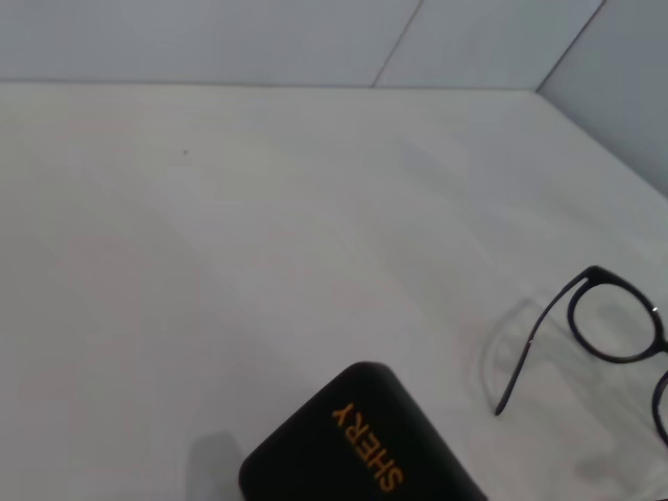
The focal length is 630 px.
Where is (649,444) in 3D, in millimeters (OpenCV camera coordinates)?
(202, 120, 402)

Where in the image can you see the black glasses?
[610, 332]

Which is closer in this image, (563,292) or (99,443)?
(99,443)

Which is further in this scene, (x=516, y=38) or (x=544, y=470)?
(x=516, y=38)

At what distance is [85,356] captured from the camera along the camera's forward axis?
0.845 feet

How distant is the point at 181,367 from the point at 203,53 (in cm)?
24.4

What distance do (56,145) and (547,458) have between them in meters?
0.312

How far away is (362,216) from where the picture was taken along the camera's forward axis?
1.431ft

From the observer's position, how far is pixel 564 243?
1.845 feet

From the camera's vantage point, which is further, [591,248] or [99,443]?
[591,248]

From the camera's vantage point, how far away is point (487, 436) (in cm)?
33.6

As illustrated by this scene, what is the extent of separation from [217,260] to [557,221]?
374 millimetres

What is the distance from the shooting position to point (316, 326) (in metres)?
0.335

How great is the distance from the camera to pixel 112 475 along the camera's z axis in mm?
228

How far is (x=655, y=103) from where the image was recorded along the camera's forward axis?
808mm

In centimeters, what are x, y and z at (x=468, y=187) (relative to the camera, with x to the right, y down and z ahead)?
(12.2, -5.7, 55.3)

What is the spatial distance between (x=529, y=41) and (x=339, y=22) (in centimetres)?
35.3

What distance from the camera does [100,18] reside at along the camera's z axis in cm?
36.3
